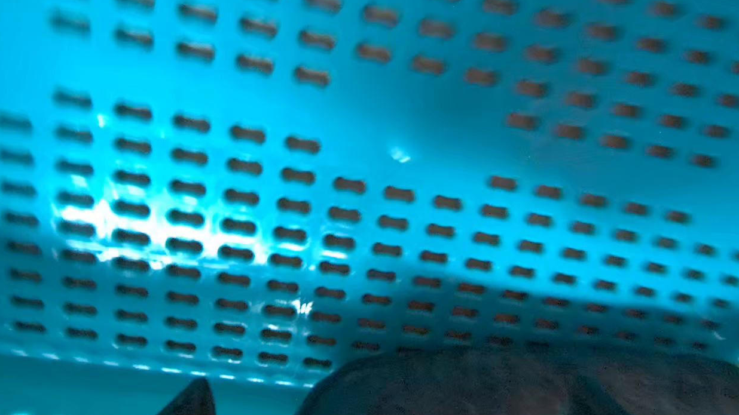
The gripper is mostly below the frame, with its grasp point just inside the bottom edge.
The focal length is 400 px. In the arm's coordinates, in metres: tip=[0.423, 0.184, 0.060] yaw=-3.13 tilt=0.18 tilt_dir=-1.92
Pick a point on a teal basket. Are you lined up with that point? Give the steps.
Teal basket: at (280, 98)
Going straight down, the gripper lands at: (380, 291)
Offset right in the picture ≈ -0.027 m
Offset up in the picture ≈ 0.060 m
Picture right, in the arm's axes = (cos(yaw), sin(yaw)) = (cos(-3.13), sin(-3.13)) = (-1.000, -0.012)
Picture up, in the arm's axes = (-sin(yaw), cos(yaw)) = (0.012, -1.000)
Move = offset right × picture right + offset up × picture up = -0.027 × (-1.000, -0.012) + 0.060 × (0.012, -1.000) = (0.028, -0.060) m
Target = tip + move = (0.423, 0.184) + (0.028, -0.060) = (0.451, 0.124) m
Length of the move = √(0.028² + (-0.060)²) = 0.066 m
Lined up (within 0.02 m)? 0.066 ≥ 0.02, so no
